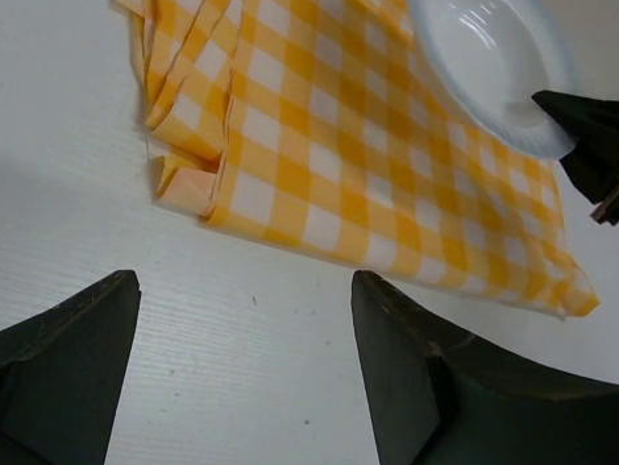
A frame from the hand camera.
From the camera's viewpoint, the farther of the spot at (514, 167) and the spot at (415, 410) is the spot at (514, 167).
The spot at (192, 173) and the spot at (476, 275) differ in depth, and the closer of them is the spot at (192, 173).
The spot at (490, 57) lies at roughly 40.8 centimeters from the camera.
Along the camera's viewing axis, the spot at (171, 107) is 27.4 centimeters out.
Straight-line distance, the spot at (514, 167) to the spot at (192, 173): 37.8 centimeters.
